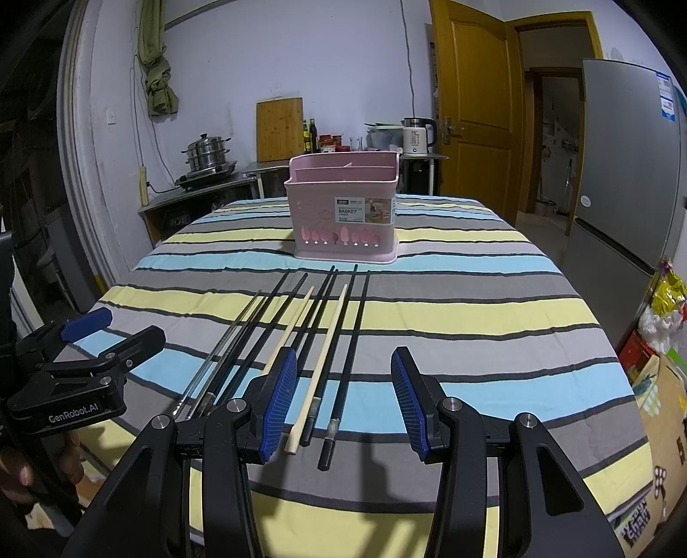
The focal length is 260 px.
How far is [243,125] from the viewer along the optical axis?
4.754ft

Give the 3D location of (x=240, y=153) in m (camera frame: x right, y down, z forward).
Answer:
(-0.690, -0.921, 1.545)

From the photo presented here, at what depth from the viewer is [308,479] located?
13.3cm

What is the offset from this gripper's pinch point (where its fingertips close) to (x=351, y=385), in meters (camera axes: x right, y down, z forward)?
(0.006, 0.039, 0.066)

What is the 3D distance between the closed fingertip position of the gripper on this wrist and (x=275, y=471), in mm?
93

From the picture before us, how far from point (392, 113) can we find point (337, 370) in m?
1.937

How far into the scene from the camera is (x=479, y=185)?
1.615 m

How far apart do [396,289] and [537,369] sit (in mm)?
176

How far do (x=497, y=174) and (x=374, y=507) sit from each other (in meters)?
2.116

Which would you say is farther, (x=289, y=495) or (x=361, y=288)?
(x=361, y=288)

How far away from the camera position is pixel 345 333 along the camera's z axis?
0.244 m

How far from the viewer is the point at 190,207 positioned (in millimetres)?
1375

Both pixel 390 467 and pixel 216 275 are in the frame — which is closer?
pixel 390 467

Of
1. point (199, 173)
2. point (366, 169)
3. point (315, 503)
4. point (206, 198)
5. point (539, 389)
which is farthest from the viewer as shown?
point (206, 198)

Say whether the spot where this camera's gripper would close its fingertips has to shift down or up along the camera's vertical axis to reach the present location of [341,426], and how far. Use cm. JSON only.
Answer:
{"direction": "down", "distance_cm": 5.9}

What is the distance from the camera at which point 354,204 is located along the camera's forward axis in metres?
0.315

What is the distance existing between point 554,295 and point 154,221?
5.821ft

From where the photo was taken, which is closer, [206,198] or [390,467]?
[390,467]

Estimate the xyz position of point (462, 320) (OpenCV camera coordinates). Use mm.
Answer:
(120, 32, 243)

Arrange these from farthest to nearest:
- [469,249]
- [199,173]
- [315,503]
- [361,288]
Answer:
1. [199,173]
2. [469,249]
3. [361,288]
4. [315,503]

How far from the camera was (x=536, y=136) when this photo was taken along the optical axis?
2.110 metres

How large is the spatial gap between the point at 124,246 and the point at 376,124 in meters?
1.670

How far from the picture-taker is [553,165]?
2477 mm

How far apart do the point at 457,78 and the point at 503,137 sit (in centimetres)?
55.8

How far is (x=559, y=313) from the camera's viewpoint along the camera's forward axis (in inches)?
8.76

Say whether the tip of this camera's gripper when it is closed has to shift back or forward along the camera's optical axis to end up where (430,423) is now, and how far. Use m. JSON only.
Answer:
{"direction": "back", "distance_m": 0.061}

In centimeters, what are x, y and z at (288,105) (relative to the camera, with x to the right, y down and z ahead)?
(-34.8, -119.6, 140.3)
